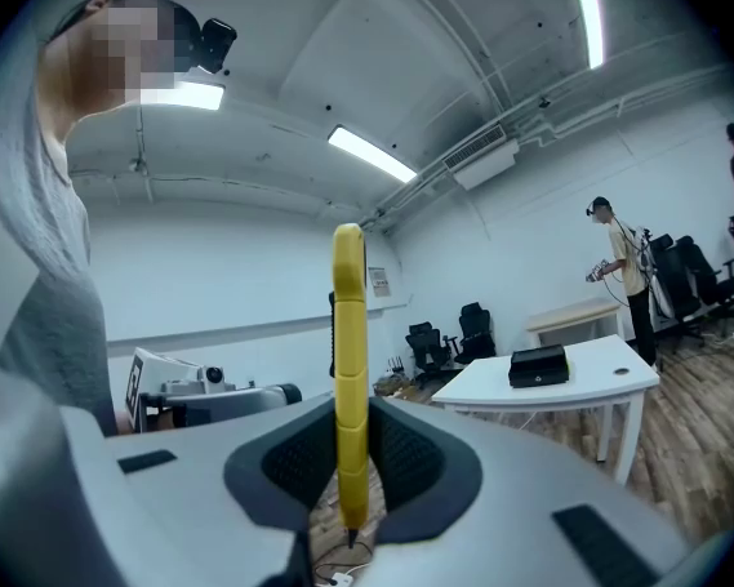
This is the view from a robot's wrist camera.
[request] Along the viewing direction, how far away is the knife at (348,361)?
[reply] 85 mm.
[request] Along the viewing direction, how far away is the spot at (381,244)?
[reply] 3705 mm.
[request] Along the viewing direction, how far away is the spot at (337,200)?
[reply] 2661 mm.
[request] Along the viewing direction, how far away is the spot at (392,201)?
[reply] 3061 mm.
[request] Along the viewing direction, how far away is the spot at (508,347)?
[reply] 2420 mm.
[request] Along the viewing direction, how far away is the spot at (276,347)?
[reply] 2038 mm.
